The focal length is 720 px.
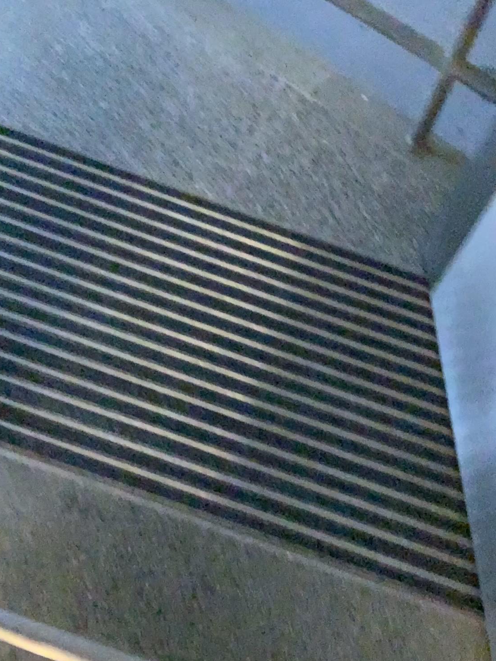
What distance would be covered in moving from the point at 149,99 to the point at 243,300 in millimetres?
577

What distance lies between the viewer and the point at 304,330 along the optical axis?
1.39m

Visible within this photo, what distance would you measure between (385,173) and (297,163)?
0.21 metres

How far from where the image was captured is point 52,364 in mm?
1275

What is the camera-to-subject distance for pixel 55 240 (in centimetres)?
141

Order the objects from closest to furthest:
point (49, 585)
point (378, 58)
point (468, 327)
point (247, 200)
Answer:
point (49, 585) → point (468, 327) → point (247, 200) → point (378, 58)

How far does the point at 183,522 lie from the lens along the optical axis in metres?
1.15

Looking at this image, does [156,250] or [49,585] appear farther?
[156,250]

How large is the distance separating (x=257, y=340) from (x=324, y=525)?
0.37m

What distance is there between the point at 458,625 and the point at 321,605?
0.75 ft

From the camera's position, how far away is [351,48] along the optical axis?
3.35m

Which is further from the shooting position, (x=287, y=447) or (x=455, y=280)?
(x=455, y=280)

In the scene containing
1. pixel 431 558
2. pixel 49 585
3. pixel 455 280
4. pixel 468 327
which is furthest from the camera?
pixel 455 280

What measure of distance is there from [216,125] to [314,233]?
359mm

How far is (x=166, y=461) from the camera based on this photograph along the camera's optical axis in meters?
1.20

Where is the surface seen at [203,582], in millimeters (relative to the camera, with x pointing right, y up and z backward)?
(-69, -392, -1107)

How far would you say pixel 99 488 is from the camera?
1.16 m

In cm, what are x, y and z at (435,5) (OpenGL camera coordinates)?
(95, 165, -365)

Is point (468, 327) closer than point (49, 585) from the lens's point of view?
No

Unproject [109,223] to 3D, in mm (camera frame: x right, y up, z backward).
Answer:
(-277, 215, -1452)

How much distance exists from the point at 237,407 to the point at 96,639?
44cm

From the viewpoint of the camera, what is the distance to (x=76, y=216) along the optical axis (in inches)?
57.1

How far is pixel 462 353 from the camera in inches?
51.7
